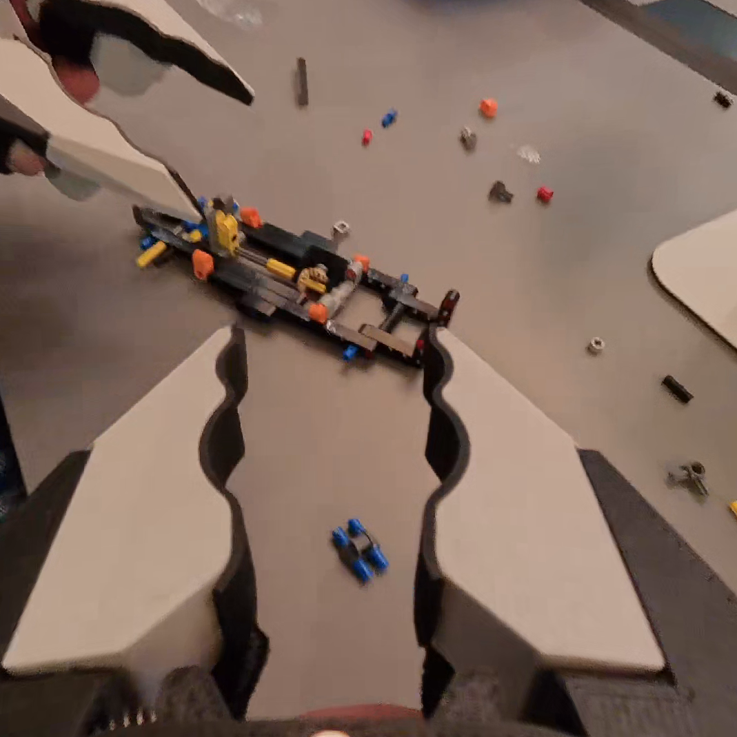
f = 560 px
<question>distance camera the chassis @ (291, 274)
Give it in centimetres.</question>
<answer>about 30.6 centimetres</answer>
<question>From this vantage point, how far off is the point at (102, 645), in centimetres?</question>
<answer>about 6.0 centimetres</answer>
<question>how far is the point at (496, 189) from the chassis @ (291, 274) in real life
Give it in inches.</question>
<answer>about 6.1 inches</answer>
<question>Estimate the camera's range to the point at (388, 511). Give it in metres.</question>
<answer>about 0.243 metres</answer>
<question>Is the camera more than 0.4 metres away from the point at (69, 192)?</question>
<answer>nope</answer>
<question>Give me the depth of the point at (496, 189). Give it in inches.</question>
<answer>about 14.5 inches</answer>
